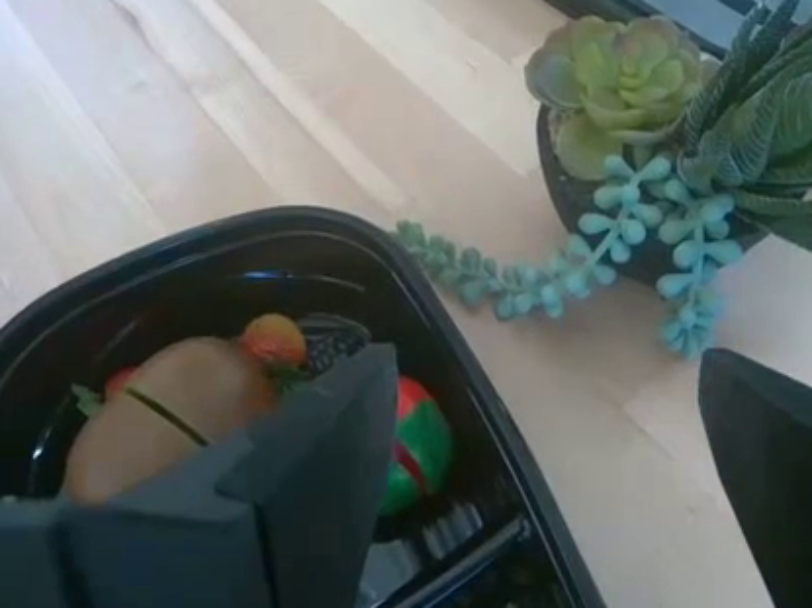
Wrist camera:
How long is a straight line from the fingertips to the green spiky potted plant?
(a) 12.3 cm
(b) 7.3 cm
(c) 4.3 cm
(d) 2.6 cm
a
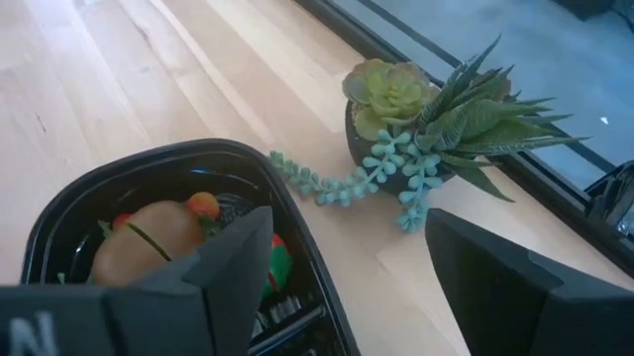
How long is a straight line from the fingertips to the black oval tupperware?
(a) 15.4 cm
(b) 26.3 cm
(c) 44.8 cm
a
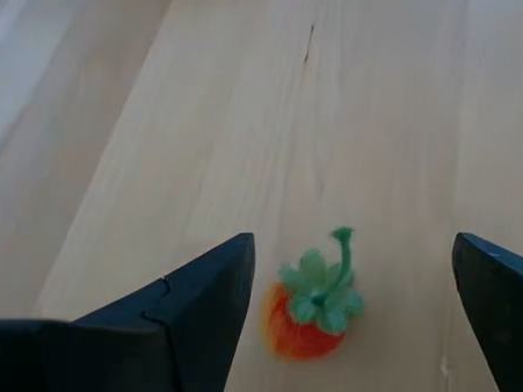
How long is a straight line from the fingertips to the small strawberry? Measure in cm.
1.9 cm
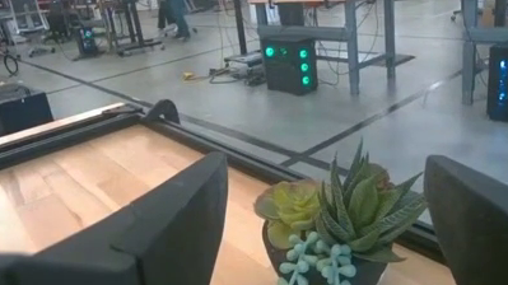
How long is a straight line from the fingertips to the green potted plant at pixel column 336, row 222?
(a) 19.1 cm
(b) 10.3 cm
a
